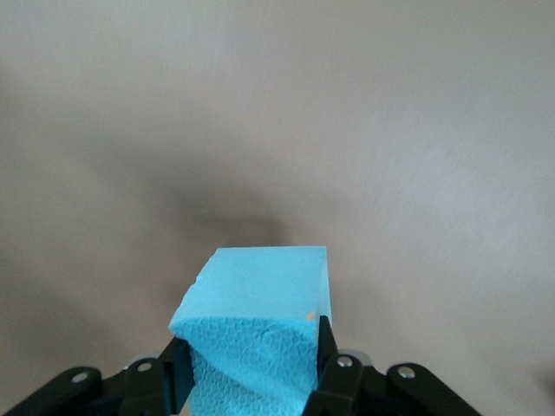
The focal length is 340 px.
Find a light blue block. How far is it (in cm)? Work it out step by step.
Position in the image: (247, 318)
Opposite edges: (172, 331), (316, 331)
Apparent span = 316 − 172 = 144 px
Real span ≈ 5.3 cm
Distance = focal length × real span ÷ apparent span = 340 × 5.3 ÷ 144 = 12.5 cm
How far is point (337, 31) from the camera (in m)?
0.222
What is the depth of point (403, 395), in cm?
9.7
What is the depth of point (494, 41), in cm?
20.8
